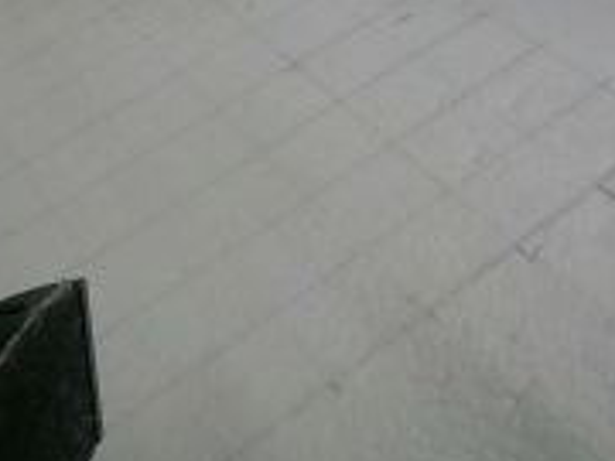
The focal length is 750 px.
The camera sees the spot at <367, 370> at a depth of 5 inches.
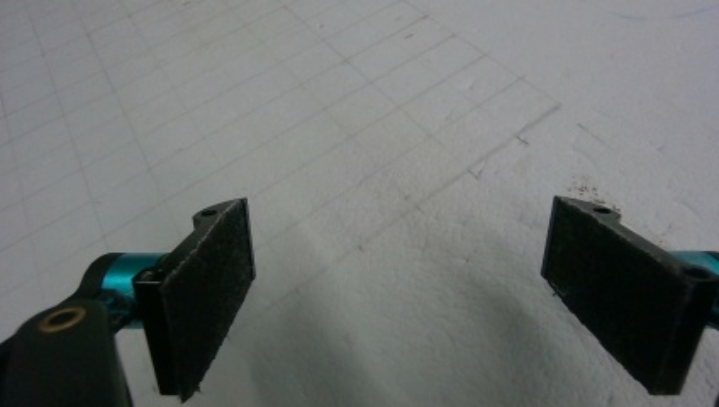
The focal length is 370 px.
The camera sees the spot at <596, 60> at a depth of 6 inches.
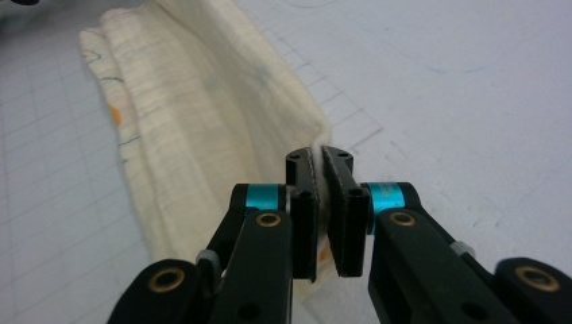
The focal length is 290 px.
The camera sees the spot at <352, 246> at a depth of 3 inches.
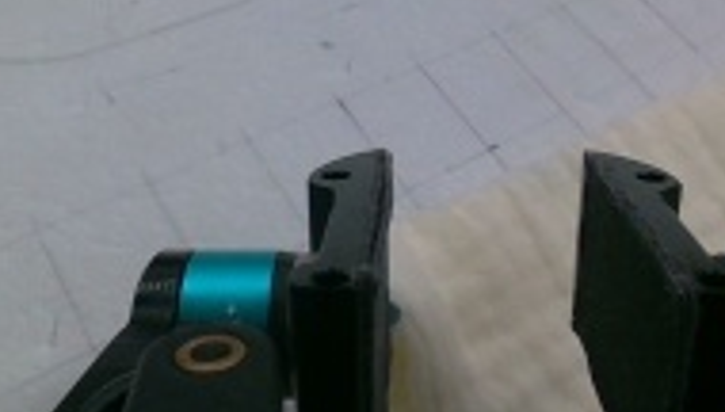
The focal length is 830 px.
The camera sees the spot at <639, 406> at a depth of 3 inches.
